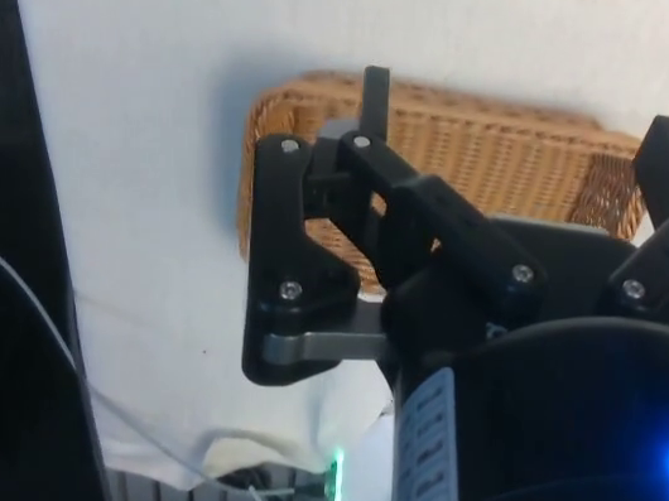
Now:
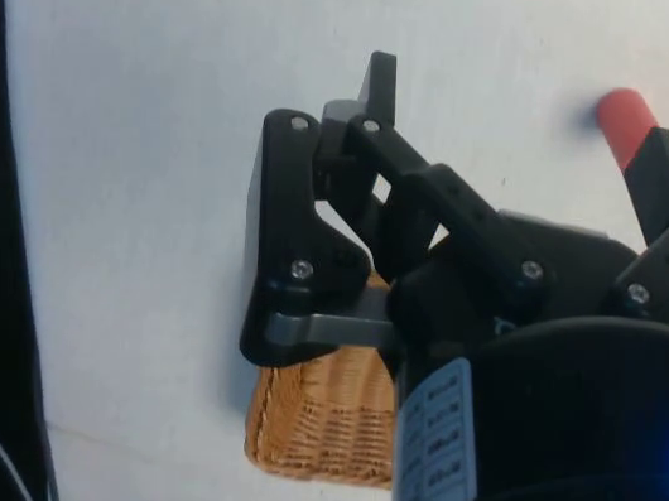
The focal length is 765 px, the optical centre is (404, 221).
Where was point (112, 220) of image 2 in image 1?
[101, 32]
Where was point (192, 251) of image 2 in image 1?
[176, 63]
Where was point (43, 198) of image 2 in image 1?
[39, 12]
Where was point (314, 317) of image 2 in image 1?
moved
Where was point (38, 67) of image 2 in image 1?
out of view
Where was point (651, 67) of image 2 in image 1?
out of view
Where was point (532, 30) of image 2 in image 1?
out of view
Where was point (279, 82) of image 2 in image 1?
out of view
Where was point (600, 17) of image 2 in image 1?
out of view
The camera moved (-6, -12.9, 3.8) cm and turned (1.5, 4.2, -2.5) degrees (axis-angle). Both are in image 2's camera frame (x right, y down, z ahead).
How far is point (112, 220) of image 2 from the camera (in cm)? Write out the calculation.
Same point in image 1: (101, 32)
Lens distortion: small
Corrected for the turn = (101, 32) rotated by (-1.5, -4.2, 2.5) degrees = (45, 33)
Disparity in y = 33 − 220 = -187 px
Pixels from centre = 33 − 221 = -188 px
Depth = (focal length × move down − pixels from centre × move ahead) ÷ disparity = (765 × (-12.9) − (-188) × 3.8) ÷ (-187) = (-9868.5 − (-714.4)) ÷ (-187) = -9154.1 ÷ (-187) = 49.0 cm
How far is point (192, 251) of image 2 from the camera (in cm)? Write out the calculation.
Same point in image 1: (176, 63)
Lens distortion: small
Corrected for the turn = (176, 63) rotated by (-1.5, -4.2, 2.5) degrees = (122, 69)
Disparity in y = 69 − 251 = -182 px
Pixels from centre = 69 − 221 = -152 px
Depth = (focal length × move down − pixels from centre × move ahead) ÷ disparity = (765 × (-12.9) − (-152) × 3.8) ÷ (-182) = (-9868.5 − (-577.6)) ÷ (-182) = -9290.9 ÷ (-182) = 51.0 cm
